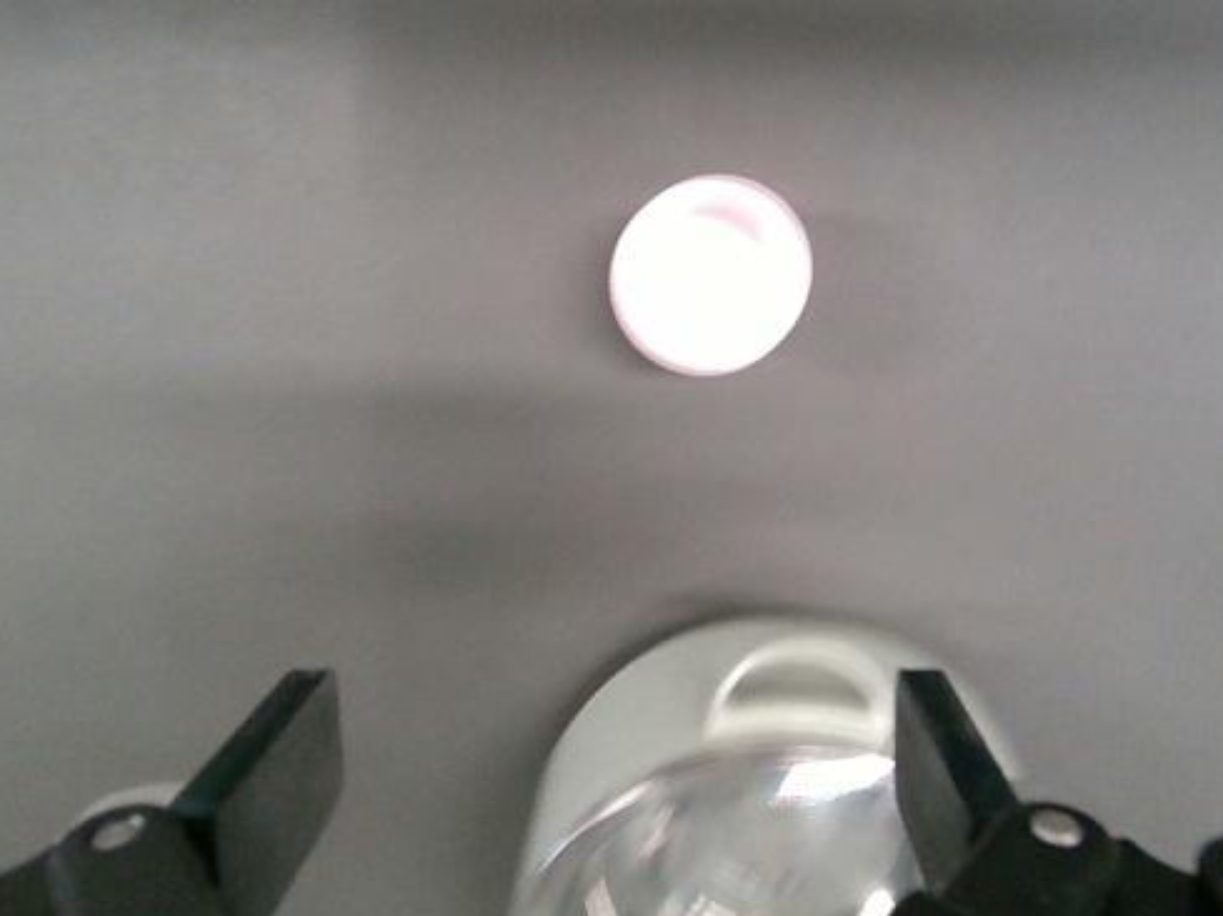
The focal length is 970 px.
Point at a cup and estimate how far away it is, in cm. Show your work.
Pixel: (714, 271)
Edge pixels: (642, 207), (778, 343)
Span in pixels = √((778 − 642)² + (343 − 207)²) = 192 px
Physical span ≈ 8.9 cm
Distance from the camera = focal length × physical span / span in pixels = 970 × 8.9 / 192 = 45.0 cm
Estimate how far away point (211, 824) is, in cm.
11.5
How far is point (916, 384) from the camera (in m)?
0.477
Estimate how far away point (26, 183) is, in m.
0.482
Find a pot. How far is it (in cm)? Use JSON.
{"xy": [784, 824], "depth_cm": 49.2}
